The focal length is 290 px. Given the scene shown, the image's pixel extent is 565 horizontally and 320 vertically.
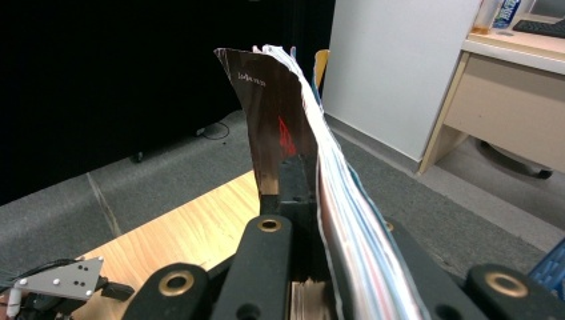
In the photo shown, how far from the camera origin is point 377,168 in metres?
1.626

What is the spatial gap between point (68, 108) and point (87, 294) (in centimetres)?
117.4

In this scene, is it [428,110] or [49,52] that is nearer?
[49,52]

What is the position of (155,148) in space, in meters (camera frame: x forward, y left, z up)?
(1.767, 0.773, 0.067)

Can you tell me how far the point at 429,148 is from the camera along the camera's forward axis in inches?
58.98

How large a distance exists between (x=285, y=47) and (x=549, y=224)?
1.486 m

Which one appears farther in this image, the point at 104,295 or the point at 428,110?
the point at 428,110

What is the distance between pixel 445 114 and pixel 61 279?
1.494 m

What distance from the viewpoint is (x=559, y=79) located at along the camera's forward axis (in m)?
1.002

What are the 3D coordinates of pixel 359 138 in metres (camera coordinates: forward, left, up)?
(1.808, -0.483, 0.135)

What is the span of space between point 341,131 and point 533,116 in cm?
98.8

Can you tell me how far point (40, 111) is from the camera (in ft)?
3.781

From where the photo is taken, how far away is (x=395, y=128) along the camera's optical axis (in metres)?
1.591

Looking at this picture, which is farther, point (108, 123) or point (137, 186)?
point (137, 186)

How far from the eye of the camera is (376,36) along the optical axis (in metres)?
1.455

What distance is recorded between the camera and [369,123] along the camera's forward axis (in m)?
1.720

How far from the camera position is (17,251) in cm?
120.3

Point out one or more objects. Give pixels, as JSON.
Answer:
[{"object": "book", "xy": [280, 127]}]
